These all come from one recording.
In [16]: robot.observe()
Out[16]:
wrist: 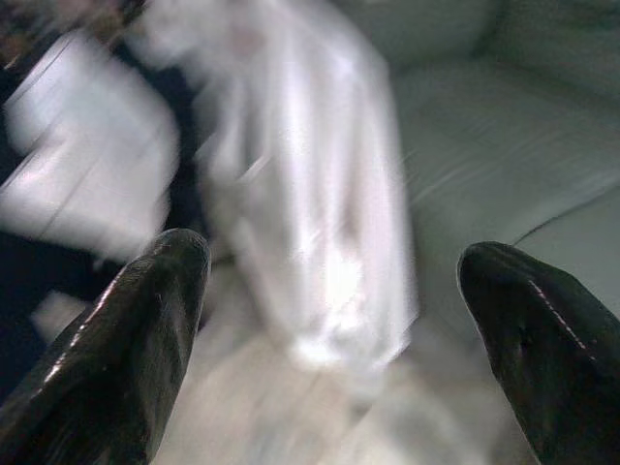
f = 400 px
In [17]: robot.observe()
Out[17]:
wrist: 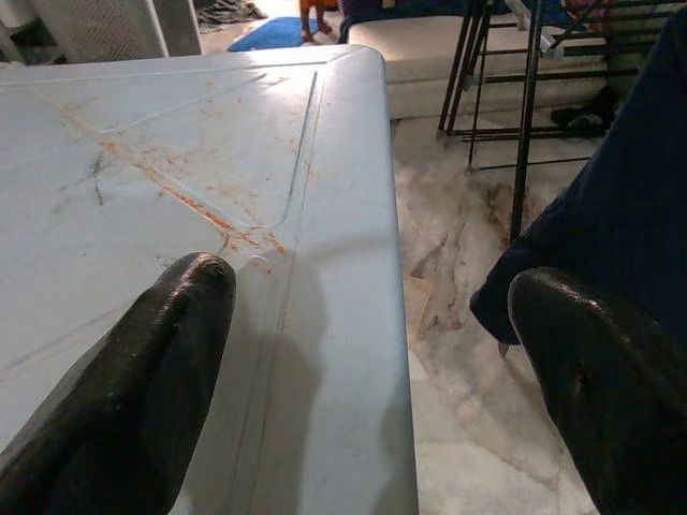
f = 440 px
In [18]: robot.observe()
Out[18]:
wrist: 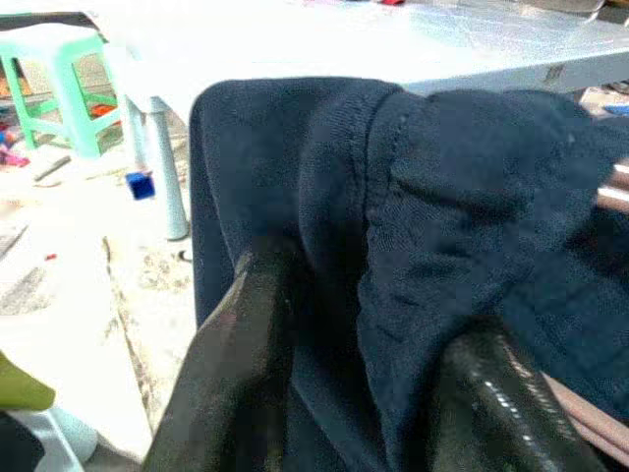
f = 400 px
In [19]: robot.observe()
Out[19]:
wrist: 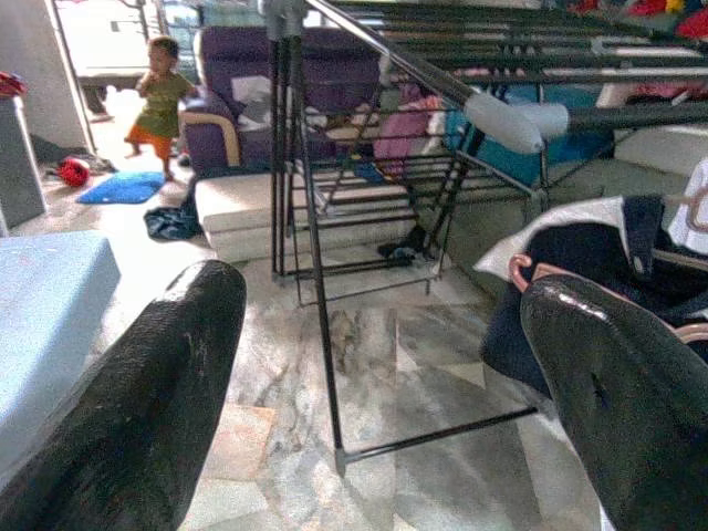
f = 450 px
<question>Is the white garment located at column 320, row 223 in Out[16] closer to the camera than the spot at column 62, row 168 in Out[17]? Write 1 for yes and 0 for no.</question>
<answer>0</answer>
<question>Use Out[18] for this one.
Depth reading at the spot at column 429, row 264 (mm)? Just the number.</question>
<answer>63</answer>
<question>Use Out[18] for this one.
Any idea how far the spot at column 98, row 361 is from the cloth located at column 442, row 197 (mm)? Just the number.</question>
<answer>1017</answer>
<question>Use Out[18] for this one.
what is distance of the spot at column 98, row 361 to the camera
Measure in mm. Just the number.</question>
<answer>891</answer>
